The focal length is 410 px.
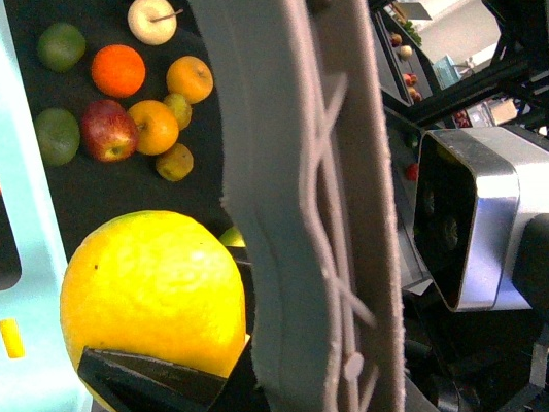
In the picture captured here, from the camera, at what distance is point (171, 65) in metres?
0.760

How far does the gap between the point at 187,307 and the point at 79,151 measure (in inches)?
20.24

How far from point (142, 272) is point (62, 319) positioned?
32mm

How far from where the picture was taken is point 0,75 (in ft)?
0.642

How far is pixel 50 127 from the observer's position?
49.1cm

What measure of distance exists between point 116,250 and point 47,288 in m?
0.133

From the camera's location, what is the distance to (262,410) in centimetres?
6.4

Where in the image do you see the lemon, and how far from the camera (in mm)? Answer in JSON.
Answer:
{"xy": [153, 290], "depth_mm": 110}

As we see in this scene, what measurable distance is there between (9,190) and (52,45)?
0.428 m

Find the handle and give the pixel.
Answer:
(307,225)

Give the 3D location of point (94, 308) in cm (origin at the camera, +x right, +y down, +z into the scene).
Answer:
(-5.0, 2.8, 11.1)

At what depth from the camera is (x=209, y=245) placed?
12.1cm

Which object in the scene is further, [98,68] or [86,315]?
[98,68]

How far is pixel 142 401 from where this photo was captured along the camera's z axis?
0.344 ft

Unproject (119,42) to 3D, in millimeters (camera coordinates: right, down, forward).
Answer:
(-258, -272, 682)

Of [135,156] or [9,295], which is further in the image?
[135,156]

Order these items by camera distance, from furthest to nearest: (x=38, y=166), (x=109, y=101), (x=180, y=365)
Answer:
(x=109, y=101) > (x=38, y=166) > (x=180, y=365)

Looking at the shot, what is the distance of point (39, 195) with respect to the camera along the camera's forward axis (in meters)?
0.208

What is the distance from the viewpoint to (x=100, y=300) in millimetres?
111
